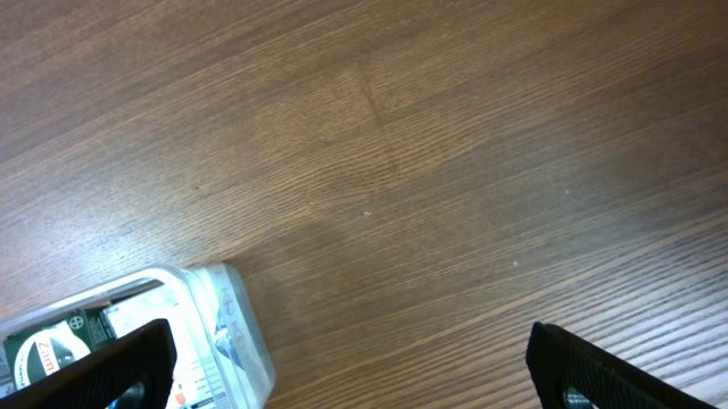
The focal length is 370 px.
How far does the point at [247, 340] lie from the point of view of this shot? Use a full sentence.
From the viewpoint of this photo, the point at [247, 340] is 27.3 cm away.
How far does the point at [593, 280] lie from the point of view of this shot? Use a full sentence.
From the viewpoint of this photo, the point at [593, 280] is 28.2 cm away.
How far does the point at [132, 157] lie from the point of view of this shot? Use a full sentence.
From the viewpoint of this photo, the point at [132, 157] is 30.7 cm away.
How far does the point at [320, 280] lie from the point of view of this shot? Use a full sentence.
From the viewpoint of this photo, the point at [320, 280] is 29.4 cm away.
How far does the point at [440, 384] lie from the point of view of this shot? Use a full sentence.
From the viewpoint of this photo, the point at [440, 384] is 28.7 cm away.
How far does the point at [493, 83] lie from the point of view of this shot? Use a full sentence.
From the viewpoint of this photo, the point at [493, 83] is 29.1 cm away.
